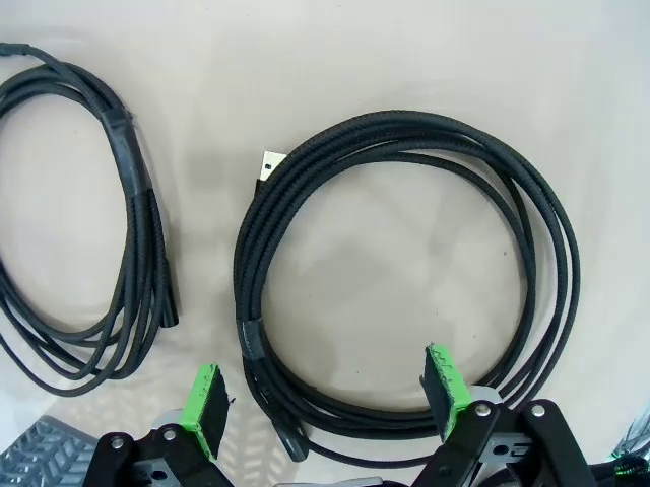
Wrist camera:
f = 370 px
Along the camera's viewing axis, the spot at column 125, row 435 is 9 cm out.
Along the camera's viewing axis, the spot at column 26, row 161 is 14 cm out.
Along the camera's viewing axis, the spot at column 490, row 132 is 15 cm out.
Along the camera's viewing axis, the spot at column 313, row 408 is 18 cm out.
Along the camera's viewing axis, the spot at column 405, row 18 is 13 cm out.
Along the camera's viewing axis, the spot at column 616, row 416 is 21 cm out.
